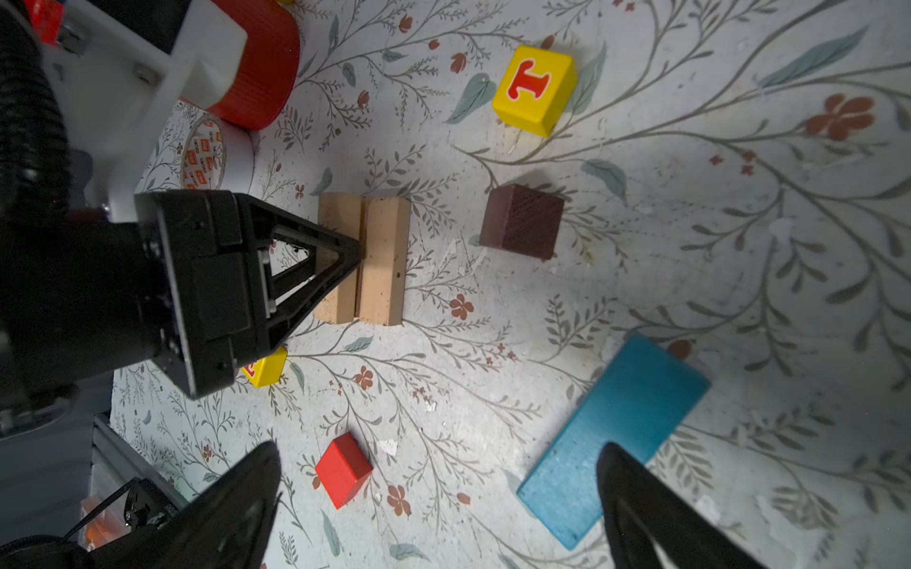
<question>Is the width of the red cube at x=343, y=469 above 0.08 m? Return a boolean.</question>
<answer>False</answer>
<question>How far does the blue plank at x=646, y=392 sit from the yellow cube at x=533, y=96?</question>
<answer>13.0 cm</answer>
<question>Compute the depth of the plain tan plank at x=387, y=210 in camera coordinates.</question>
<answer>19.8 cm</answer>
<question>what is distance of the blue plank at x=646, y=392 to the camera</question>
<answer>12.6 cm</answer>
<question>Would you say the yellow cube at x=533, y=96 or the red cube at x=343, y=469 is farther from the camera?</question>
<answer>The red cube</answer>
